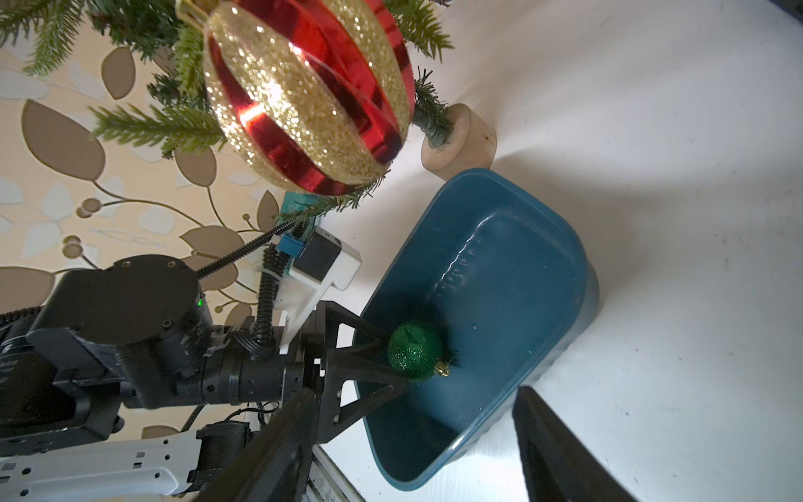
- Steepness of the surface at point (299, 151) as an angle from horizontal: 75 degrees
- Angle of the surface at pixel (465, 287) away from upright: 88 degrees
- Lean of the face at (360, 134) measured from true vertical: 8 degrees
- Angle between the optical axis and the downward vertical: 53 degrees
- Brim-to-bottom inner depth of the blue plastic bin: 0.06 metres
